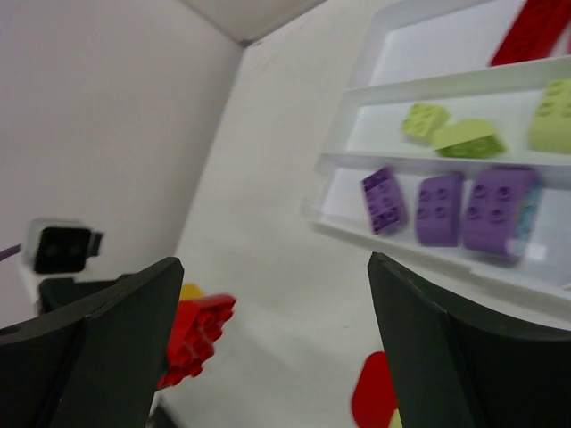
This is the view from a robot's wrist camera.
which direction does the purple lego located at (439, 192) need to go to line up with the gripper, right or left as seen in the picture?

left

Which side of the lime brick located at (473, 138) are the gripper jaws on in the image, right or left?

left

